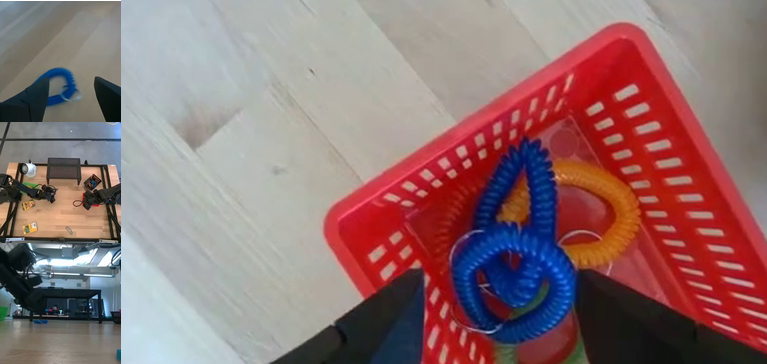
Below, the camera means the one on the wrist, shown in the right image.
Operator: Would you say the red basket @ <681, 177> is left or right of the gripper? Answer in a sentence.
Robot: To line up with the red basket @ <681, 177>, the gripper must shift right.
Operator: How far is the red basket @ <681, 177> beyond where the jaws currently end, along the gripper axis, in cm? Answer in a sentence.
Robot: The forward offset of the red basket @ <681, 177> from the gripper's fingertips along the gripper's pointing direction is 4.6 cm.
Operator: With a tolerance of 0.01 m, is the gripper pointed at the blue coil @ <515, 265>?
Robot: no
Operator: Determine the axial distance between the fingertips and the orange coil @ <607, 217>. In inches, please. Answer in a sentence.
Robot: The axial distance from the jaws to the orange coil @ <607, 217> is 3.0 in.
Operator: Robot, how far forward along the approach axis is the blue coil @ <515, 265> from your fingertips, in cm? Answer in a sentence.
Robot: The forward offset of the blue coil @ <515, 265> from the gripper's fingertips along the gripper's pointing direction is 5.1 cm.
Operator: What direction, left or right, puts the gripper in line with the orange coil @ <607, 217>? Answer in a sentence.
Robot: Relative to the gripper, the orange coil @ <607, 217> is on the right.
